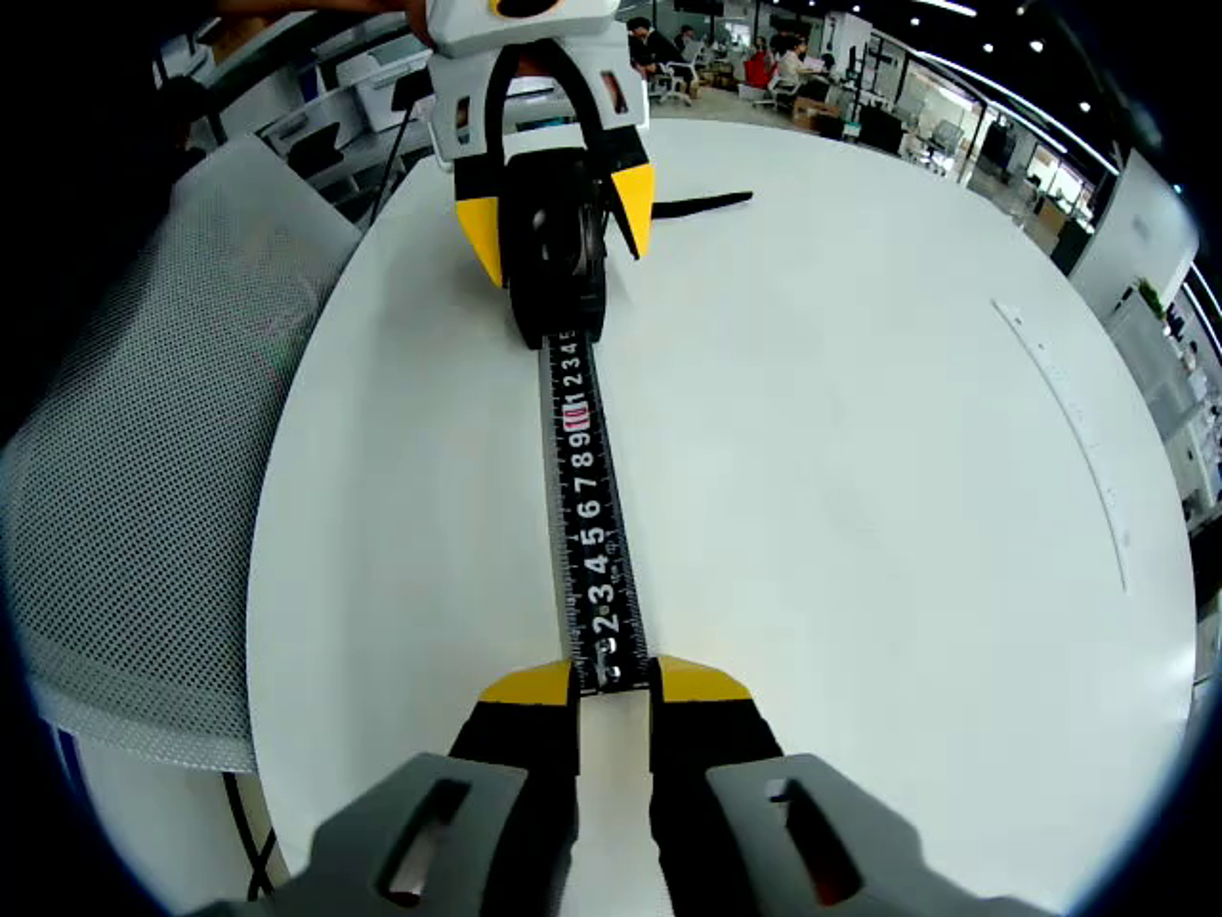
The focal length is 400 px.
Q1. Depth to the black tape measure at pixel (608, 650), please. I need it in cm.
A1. ~11.5 cm.

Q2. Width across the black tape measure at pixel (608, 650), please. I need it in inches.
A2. ~1.0 in.

